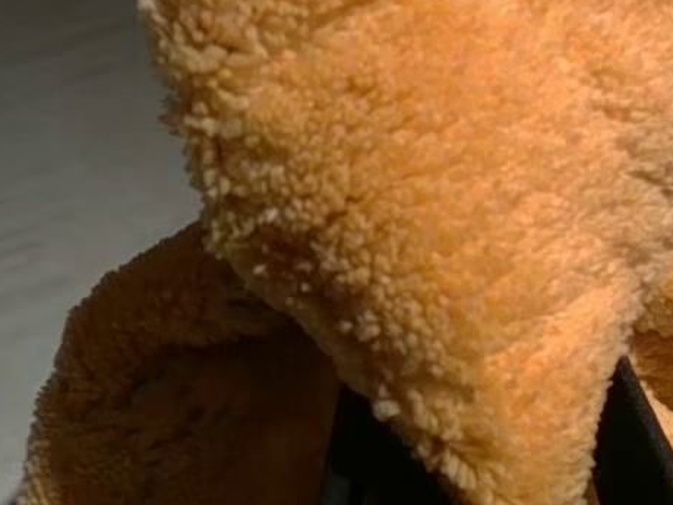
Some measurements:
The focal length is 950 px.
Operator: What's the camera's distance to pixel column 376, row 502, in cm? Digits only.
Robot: 8.8
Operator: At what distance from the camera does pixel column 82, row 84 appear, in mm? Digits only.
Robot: 352
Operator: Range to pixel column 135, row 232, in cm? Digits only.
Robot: 31.0
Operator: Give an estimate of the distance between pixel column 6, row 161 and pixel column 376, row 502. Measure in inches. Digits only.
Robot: 10.3
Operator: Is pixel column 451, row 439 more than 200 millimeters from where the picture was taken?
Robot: no
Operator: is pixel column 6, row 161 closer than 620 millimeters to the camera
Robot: yes
